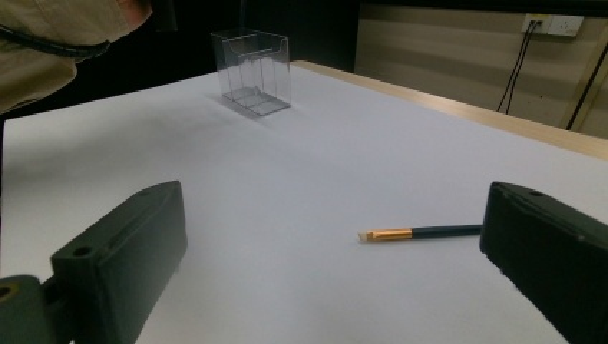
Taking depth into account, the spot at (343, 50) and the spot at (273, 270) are 130.6 centimetres apart.
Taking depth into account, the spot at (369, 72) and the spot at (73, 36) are 165.8 centimetres apart.
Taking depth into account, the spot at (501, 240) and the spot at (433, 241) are 17.1 centimetres apart.
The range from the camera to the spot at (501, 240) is 8.3 centimetres.
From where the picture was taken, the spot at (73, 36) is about 31.7 centimetres away.
